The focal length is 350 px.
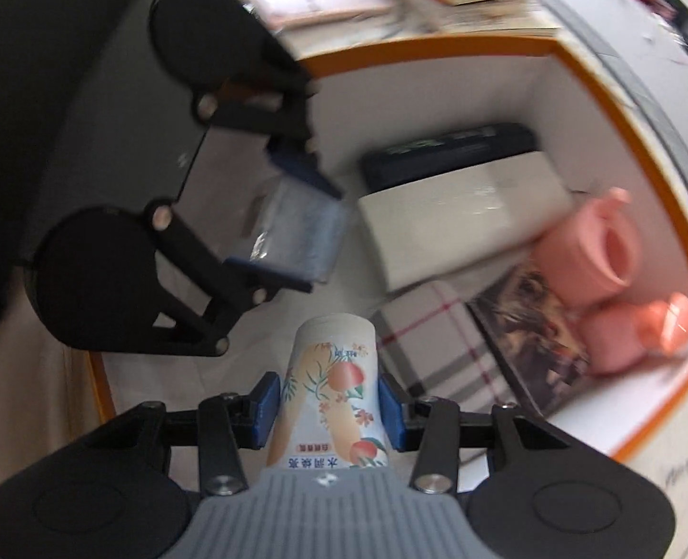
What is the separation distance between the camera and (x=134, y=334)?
0.10 metres

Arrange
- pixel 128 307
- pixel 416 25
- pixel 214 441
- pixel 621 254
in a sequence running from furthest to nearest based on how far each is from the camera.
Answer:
pixel 416 25
pixel 621 254
pixel 128 307
pixel 214 441

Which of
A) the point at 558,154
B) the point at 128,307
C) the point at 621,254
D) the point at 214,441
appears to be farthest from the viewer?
the point at 558,154

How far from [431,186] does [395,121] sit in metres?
0.05

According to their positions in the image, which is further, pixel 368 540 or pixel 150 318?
pixel 150 318

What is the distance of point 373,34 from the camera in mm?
309

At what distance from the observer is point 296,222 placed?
0.561 feet

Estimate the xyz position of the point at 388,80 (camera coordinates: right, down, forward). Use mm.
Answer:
(25, -108, 171)

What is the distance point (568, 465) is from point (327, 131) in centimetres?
19.5

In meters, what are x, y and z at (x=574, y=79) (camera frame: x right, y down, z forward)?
(0.152, -0.132, 0.169)

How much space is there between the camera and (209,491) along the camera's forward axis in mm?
50

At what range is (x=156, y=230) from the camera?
0.320ft

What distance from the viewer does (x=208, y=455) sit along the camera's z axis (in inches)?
2.45

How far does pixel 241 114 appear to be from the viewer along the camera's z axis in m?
0.11

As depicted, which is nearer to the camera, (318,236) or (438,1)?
(318,236)

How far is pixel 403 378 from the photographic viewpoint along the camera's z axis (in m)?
0.19

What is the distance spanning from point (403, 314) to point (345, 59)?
139 millimetres

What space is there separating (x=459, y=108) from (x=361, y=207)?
10.0cm

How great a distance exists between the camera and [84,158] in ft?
0.23

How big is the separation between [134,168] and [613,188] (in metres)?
0.25

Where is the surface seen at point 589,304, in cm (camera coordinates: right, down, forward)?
(15.9, 1.4, 19.1)

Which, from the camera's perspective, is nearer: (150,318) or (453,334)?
(150,318)

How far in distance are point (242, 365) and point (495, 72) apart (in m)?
0.24
